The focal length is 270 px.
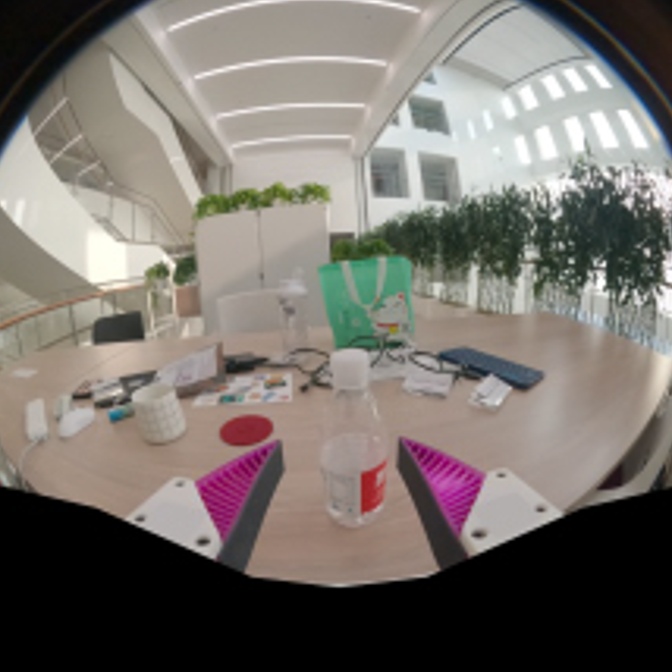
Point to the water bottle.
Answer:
(356, 450)

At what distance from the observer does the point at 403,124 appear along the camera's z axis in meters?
5.41

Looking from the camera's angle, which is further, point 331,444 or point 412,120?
point 412,120

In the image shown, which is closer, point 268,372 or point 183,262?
point 268,372

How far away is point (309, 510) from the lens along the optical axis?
0.24m

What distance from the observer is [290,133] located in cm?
574.7

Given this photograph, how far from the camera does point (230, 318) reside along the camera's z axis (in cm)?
113.6

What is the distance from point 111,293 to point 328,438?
486.9cm

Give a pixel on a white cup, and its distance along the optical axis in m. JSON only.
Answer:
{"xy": [164, 416], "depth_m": 0.342}

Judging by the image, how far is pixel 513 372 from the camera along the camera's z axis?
1.671 feet

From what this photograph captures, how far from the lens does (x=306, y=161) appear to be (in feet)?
21.23

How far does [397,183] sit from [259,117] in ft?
13.04

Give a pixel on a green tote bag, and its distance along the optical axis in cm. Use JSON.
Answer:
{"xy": [368, 296], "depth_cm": 73.4}

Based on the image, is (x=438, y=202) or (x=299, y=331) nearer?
(x=299, y=331)

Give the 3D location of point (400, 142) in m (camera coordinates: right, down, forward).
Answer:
(1.663, -5.081, 5.730)

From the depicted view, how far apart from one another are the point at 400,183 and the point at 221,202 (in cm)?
521.7

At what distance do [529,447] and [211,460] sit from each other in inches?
17.29

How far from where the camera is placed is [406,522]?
0.706ft

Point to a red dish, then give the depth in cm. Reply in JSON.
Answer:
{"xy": [246, 431], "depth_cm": 39.3}

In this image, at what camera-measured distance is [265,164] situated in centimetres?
642.7

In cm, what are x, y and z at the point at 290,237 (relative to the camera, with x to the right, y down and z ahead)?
(-49.9, -107.7, 283.1)
